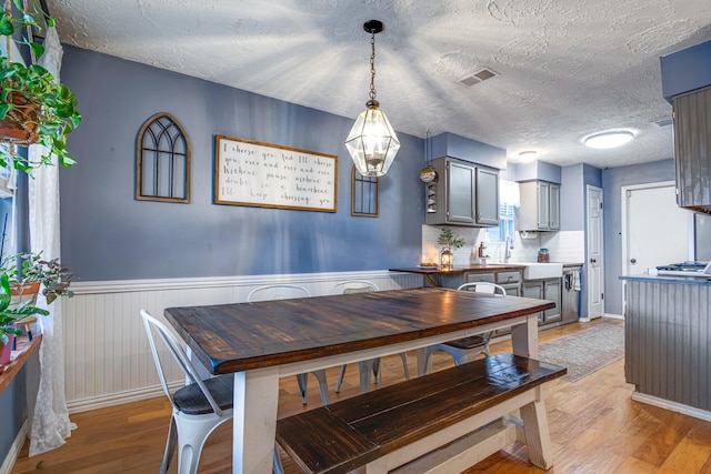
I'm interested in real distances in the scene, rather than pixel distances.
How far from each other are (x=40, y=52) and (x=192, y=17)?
147 centimetres

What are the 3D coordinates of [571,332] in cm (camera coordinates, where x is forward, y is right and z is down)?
(472, 281, 124)

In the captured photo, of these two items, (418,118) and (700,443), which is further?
(418,118)

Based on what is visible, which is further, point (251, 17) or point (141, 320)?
point (141, 320)

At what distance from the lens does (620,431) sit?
7.21ft

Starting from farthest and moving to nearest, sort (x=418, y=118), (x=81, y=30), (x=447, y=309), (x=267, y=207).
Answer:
(x=418, y=118) → (x=267, y=207) → (x=81, y=30) → (x=447, y=309)

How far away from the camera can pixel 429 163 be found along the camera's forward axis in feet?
14.4

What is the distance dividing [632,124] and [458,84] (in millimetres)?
2313

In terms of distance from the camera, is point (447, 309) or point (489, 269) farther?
point (489, 269)

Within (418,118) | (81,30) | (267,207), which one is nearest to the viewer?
(81,30)

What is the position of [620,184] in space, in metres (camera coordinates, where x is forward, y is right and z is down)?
(5.70, 4.16, -0.82)

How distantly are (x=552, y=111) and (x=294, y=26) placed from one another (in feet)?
8.81

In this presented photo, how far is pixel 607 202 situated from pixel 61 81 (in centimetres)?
692

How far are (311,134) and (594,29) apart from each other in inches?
90.8

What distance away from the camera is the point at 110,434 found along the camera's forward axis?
6.98ft

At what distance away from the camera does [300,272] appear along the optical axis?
3.40m

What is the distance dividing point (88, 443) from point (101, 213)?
1.43 m

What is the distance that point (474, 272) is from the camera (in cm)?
399

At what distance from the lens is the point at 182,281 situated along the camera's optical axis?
110 inches

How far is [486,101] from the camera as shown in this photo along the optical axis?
11.0 ft

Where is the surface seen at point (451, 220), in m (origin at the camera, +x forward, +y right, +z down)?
(4.22, 1.12, -0.19)

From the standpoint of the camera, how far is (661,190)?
17.3 feet

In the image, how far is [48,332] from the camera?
1.98 metres
